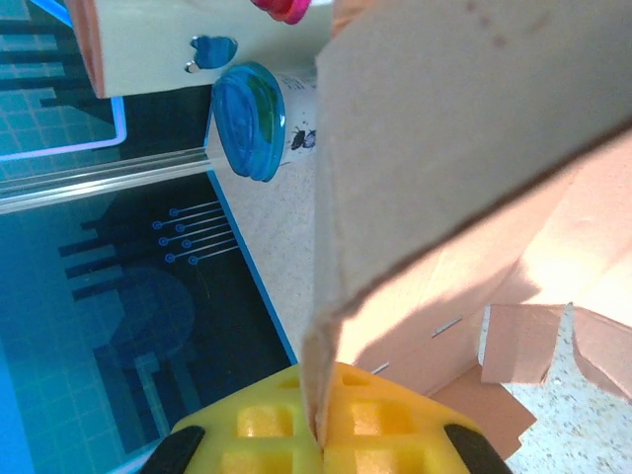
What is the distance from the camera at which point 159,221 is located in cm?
76.3

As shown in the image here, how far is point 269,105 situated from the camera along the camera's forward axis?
0.940 ft

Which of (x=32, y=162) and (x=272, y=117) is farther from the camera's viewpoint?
(x=32, y=162)

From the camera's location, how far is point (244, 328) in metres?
0.738

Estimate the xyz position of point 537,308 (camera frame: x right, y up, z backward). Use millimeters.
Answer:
(117, -36, -203)

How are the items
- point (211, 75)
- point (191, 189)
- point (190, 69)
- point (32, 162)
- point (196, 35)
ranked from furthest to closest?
1. point (191, 189)
2. point (32, 162)
3. point (211, 75)
4. point (190, 69)
5. point (196, 35)

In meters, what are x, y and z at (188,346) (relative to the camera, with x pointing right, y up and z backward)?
(-0.231, -0.188, -0.687)

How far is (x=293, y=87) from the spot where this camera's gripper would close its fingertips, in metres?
0.262

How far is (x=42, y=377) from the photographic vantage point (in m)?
0.595

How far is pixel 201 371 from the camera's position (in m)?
0.679

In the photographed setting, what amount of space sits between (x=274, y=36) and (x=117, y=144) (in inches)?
20.57

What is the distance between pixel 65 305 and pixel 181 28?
0.566 m

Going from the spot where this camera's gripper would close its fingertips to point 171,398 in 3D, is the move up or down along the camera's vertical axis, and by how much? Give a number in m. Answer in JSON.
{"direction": "down", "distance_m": 0.230}

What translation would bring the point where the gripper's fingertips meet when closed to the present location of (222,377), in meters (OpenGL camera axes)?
(-0.170, -0.209, -0.594)

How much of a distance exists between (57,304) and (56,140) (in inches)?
10.80

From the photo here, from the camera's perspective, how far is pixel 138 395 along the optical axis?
629 mm

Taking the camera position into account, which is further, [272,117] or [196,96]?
[196,96]

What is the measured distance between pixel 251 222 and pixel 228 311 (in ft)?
0.613

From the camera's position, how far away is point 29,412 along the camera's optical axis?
57.2cm

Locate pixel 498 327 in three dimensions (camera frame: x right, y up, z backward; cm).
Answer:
(9.9, -4.7, -21.0)

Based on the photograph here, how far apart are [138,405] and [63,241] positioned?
319 millimetres

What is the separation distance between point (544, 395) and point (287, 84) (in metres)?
0.299

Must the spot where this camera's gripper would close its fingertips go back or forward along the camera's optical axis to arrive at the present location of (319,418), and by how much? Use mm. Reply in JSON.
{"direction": "back", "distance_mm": 30}

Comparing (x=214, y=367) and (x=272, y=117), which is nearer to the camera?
(x=272, y=117)

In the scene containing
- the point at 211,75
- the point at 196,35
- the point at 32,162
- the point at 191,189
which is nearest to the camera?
the point at 196,35

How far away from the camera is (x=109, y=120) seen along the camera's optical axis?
654mm

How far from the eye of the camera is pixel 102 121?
0.649 metres
